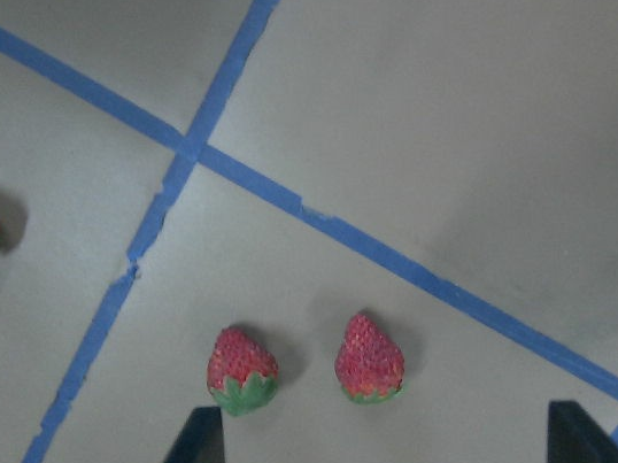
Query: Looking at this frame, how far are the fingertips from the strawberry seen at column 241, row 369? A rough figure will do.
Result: roughly 9 cm
